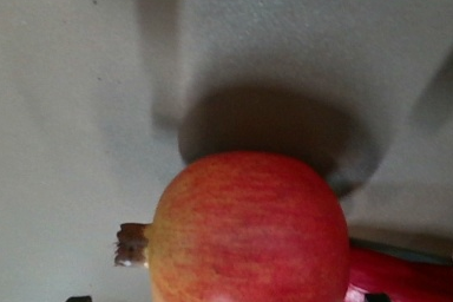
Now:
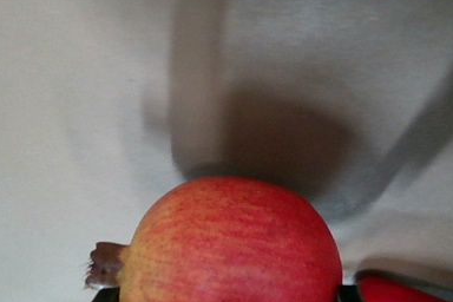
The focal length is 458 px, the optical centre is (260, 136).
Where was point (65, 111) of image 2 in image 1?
[41, 112]
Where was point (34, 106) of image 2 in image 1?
[12, 109]
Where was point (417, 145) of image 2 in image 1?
[358, 121]
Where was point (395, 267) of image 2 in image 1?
[357, 233]
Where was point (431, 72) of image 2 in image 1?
[360, 56]
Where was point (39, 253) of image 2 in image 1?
[27, 249]
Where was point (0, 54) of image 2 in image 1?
out of view
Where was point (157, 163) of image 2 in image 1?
[131, 154]
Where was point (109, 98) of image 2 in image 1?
[81, 97]
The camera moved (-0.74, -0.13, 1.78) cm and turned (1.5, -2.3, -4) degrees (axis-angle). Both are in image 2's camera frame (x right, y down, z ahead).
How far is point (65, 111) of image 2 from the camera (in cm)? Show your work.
Match in image 1: (41, 112)
Lens distortion: small
Corrected for the turn = (41, 112) rotated by (-1.5, 2.3, 4) degrees = (65, 110)
Shift in y = 110 − 111 = -1 px, too small to triangulate
Estimated depth ≈ 17.3 cm
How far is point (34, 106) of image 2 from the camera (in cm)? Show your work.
Match in image 1: (12, 109)
Lens distortion: small
Corrected for the turn = (12, 109) rotated by (-1.5, 2.3, 4) degrees = (38, 105)
Shift in x = 38 − 34 = 4 px, too small to triangulate
Estimated depth ≈ 17.5 cm
